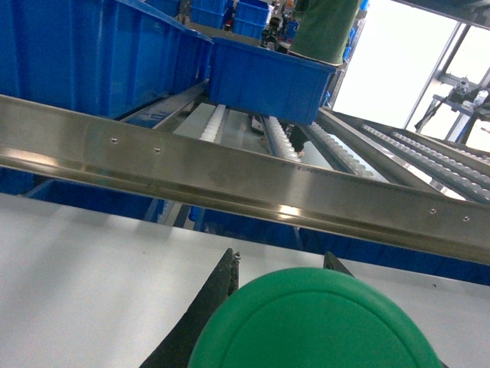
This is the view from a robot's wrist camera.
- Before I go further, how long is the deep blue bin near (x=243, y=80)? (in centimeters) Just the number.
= 32.4
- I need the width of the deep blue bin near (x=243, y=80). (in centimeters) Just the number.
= 16.9
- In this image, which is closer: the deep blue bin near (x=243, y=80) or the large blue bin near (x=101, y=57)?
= large blue bin
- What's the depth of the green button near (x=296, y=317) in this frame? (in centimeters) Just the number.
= 6.4
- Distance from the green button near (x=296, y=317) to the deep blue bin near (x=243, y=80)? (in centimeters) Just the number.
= 86.5
